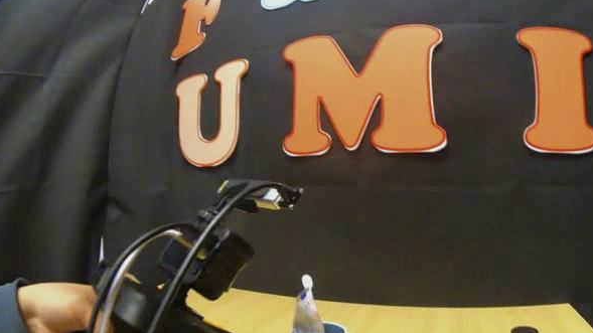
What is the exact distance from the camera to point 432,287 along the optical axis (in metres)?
0.577

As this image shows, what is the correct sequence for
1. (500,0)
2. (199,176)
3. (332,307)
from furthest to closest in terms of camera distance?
(199,176) > (332,307) > (500,0)

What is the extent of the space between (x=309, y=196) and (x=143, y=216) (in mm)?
616

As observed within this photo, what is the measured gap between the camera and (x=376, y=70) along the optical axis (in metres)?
0.620

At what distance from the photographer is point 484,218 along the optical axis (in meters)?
0.521

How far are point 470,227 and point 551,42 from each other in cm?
45.9

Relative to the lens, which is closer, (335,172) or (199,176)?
(335,172)

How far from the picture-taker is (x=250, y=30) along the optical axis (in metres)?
0.809

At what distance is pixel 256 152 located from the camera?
2.578 feet

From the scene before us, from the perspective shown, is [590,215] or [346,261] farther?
[346,261]

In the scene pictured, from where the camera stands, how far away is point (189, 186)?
91.4 cm

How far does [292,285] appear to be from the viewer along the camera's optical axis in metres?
0.748

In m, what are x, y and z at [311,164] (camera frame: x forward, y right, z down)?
(0.708, 0.033, -0.005)

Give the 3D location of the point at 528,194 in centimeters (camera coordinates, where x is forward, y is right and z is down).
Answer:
(47.5, 41.7, 4.9)

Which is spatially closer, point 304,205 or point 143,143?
point 304,205

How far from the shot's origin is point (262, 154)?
77.6 cm

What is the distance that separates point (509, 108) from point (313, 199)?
1.509 feet

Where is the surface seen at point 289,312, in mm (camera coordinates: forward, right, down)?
(665, -35, 367)

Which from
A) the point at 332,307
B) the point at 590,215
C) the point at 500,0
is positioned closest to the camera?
the point at 590,215

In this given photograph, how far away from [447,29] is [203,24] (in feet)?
2.411

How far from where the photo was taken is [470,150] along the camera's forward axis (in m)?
0.530

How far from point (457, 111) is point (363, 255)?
38.9cm

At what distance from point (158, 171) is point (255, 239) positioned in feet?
1.415
